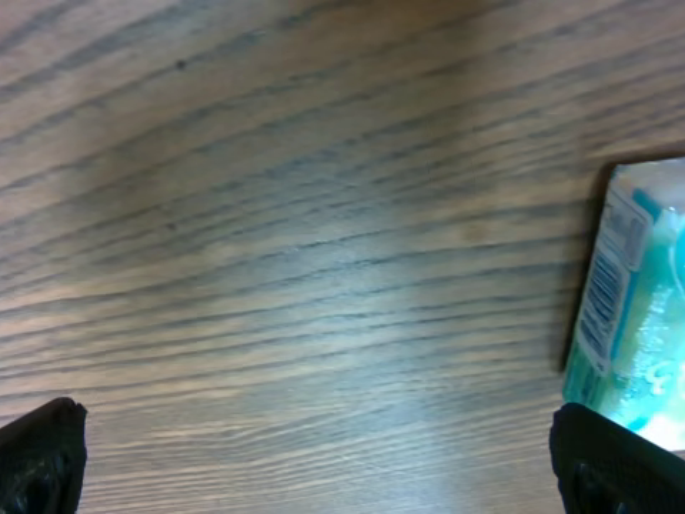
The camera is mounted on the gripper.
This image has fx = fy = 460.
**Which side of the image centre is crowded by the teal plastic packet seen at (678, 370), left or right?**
Right.

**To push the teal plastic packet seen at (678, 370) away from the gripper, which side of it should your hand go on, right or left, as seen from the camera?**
Left.

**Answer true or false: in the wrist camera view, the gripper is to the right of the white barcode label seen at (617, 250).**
False.

